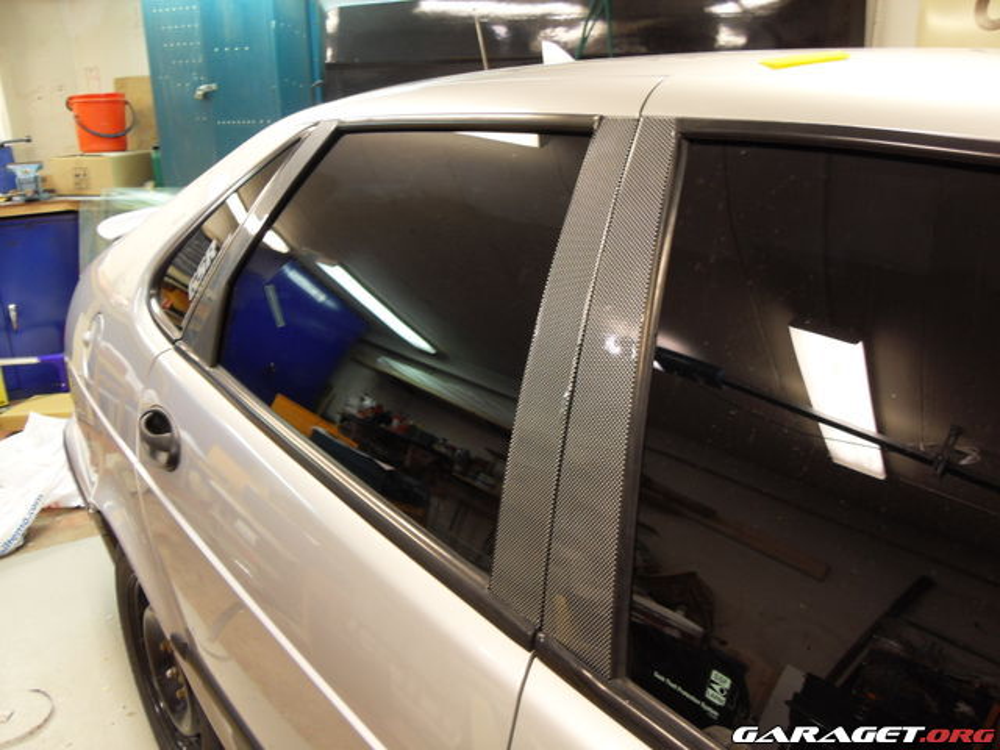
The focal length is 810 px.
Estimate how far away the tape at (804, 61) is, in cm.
86.2
